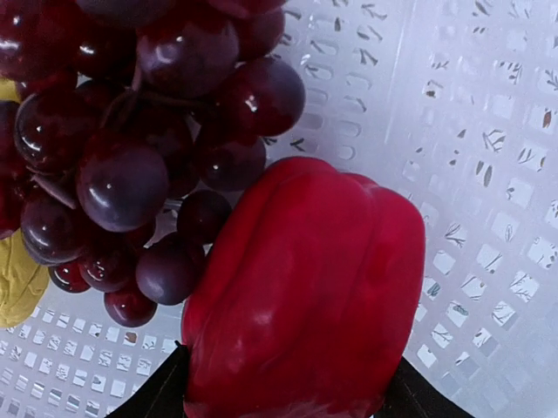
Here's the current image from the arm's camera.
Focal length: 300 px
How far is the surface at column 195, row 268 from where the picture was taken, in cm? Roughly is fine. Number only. 8
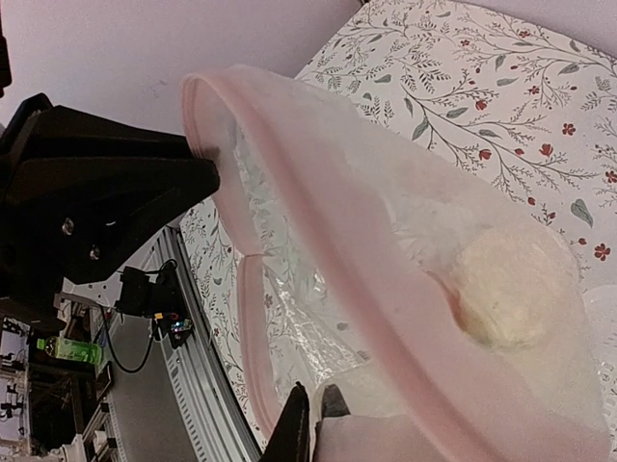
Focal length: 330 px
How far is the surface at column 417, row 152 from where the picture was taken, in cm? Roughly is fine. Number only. 39
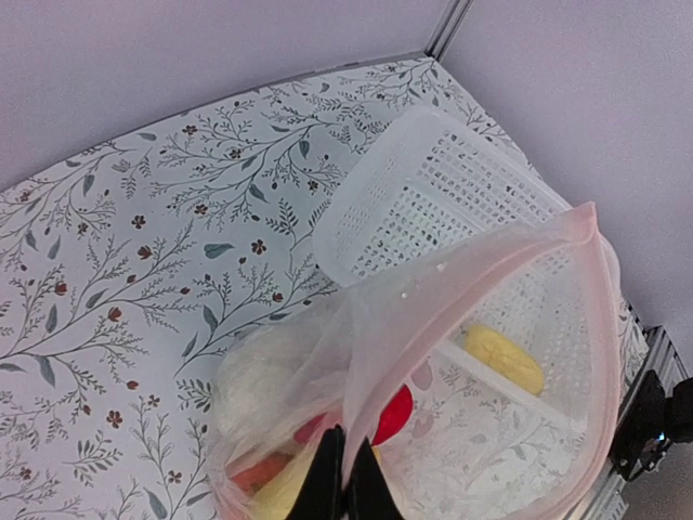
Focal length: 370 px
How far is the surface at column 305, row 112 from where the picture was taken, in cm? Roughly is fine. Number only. 50
